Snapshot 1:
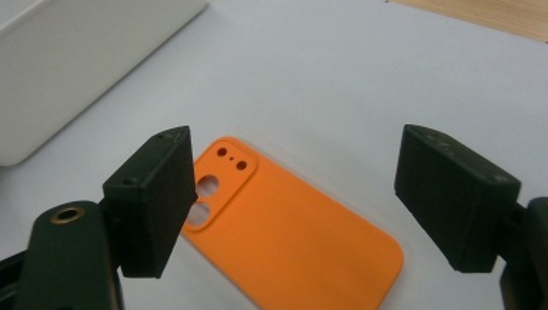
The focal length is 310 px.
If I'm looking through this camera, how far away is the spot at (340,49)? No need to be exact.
27 cm
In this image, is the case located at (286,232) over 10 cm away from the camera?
yes
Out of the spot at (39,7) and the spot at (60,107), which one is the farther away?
the spot at (60,107)
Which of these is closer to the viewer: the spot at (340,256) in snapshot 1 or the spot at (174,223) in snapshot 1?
the spot at (174,223) in snapshot 1
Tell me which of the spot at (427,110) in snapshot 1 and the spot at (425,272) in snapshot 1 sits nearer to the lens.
the spot at (425,272) in snapshot 1
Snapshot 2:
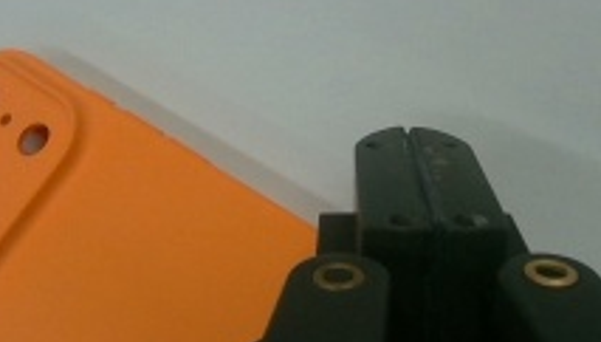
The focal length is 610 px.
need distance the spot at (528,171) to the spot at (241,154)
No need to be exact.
6 cm
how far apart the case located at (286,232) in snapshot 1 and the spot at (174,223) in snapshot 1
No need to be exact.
11 cm
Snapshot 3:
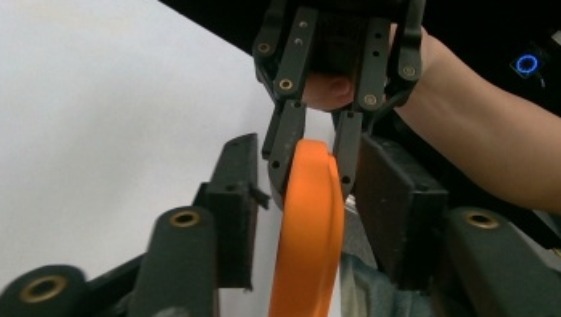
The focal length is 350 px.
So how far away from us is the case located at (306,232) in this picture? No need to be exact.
9 cm
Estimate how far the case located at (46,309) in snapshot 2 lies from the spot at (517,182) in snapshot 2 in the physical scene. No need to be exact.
9 cm
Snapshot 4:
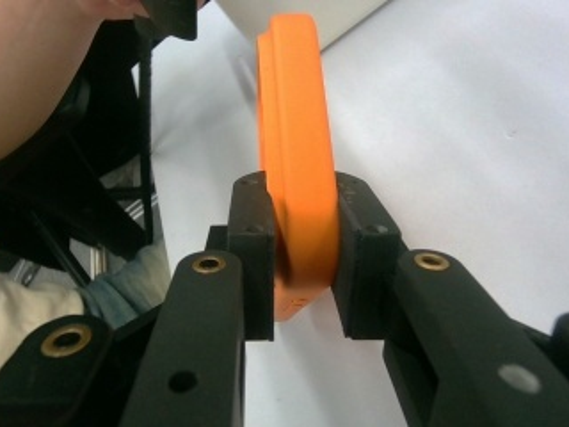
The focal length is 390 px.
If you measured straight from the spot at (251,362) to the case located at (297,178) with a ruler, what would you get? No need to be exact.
17 cm
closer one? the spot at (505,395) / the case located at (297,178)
the spot at (505,395)
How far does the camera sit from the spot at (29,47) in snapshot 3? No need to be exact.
28 cm
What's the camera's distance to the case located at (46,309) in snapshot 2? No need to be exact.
12 cm
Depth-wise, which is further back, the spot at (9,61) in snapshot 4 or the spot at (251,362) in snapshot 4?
the spot at (9,61) in snapshot 4
